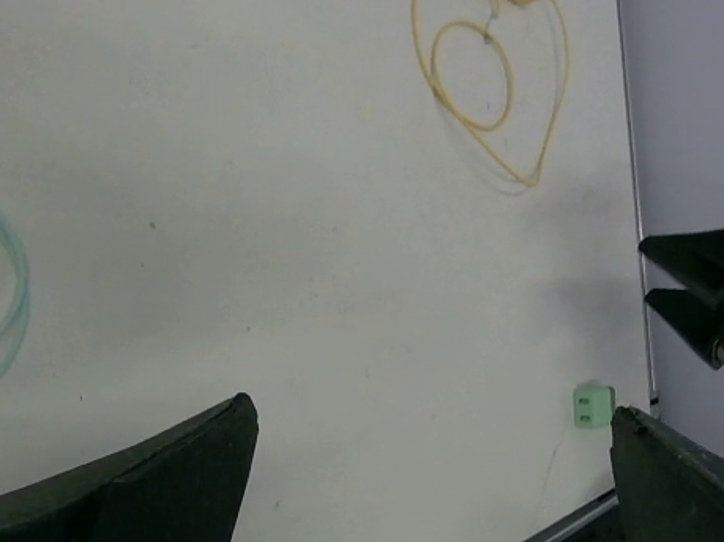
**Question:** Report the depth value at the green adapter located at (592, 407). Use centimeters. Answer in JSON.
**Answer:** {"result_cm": 64}

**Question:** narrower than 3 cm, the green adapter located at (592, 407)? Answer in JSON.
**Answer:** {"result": false}

